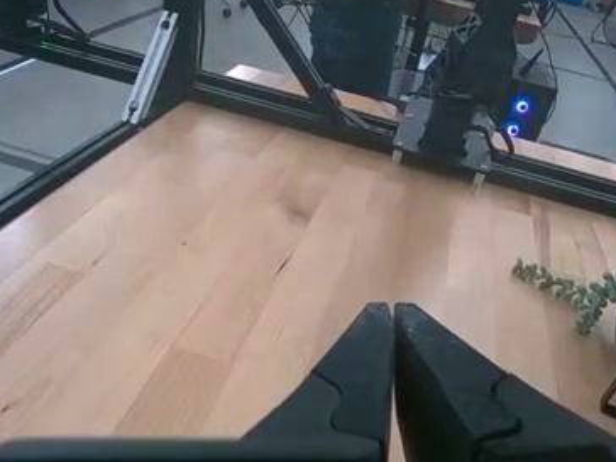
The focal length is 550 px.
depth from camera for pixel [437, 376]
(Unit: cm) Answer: Roughly 7.6 centimetres.
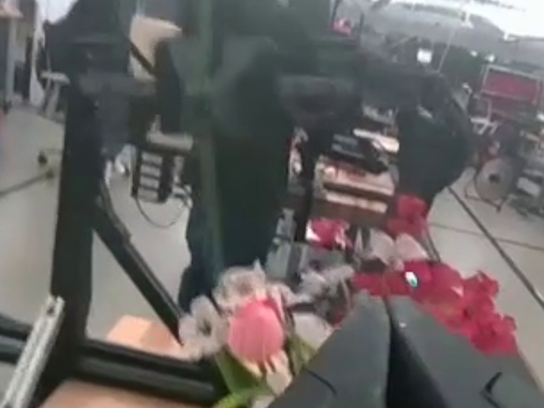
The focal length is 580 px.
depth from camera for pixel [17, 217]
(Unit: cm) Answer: Roughly 339.3 centimetres.
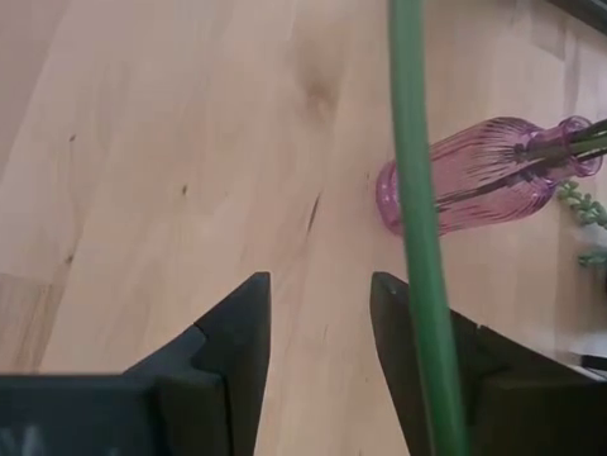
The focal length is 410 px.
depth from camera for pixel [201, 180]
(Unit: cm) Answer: Roughly 25.1 centimetres.
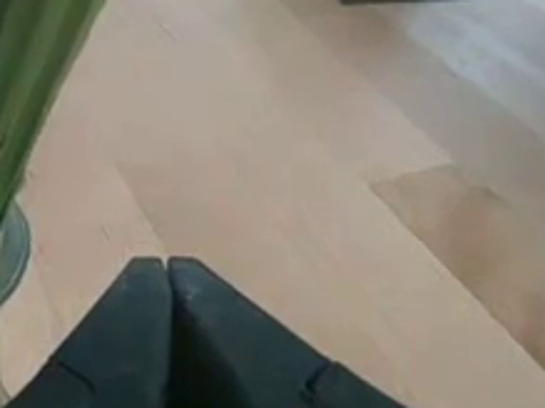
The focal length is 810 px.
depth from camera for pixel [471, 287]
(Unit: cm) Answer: Roughly 30.8 centimetres.
